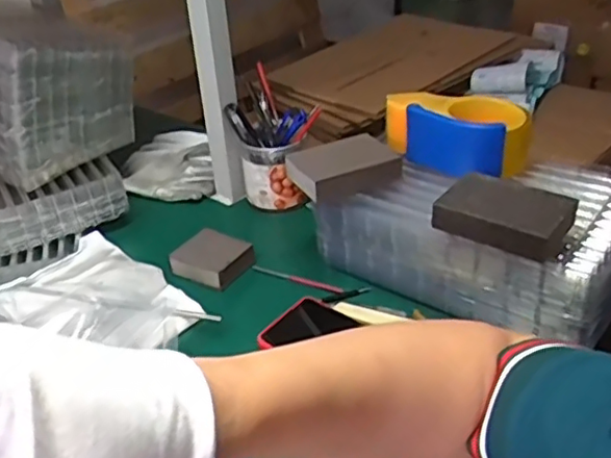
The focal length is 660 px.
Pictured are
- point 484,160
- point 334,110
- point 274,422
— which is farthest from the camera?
point 334,110

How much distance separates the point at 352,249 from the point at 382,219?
0.175 feet

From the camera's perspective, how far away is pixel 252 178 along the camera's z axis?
783 millimetres

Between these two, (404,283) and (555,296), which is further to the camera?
(404,283)

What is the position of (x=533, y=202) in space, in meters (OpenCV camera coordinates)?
(0.188, -0.022, 0.552)

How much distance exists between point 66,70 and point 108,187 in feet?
0.455

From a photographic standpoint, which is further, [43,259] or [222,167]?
[222,167]

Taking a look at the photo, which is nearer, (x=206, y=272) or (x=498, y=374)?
(x=498, y=374)

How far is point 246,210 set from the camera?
32.20 inches

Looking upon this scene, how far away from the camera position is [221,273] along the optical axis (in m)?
0.679

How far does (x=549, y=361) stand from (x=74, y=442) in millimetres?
222

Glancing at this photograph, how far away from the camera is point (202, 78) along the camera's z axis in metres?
0.743

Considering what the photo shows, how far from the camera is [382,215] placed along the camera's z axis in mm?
634

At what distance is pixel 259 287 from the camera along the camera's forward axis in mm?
689

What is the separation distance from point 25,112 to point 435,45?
2.807ft

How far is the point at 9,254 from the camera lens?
28.18 inches

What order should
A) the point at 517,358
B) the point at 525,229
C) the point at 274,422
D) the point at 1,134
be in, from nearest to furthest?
the point at 274,422
the point at 517,358
the point at 525,229
the point at 1,134

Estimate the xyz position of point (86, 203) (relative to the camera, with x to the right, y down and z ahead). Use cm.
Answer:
(-25.2, -2.9, 74.8)

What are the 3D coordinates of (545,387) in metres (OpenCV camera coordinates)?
(0.105, 0.070, 0.293)

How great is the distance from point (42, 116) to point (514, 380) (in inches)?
23.32

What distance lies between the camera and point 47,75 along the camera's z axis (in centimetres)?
70.1

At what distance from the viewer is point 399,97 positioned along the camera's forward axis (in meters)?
0.667

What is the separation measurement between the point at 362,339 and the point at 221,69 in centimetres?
49.3
